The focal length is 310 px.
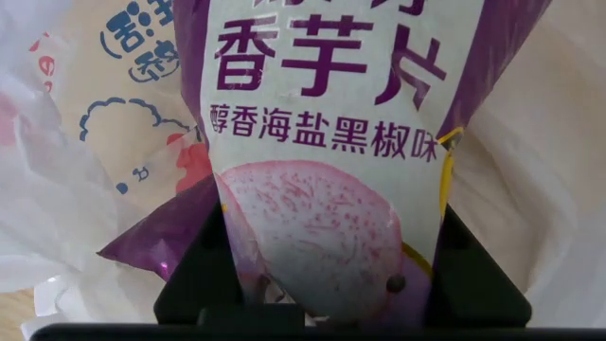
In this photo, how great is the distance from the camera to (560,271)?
142 millimetres

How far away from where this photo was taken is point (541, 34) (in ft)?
0.422

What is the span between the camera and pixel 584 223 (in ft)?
0.472

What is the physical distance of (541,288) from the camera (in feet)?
0.471

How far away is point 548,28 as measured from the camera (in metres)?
0.126

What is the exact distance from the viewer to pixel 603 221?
143 mm

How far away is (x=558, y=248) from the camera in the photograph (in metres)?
0.144
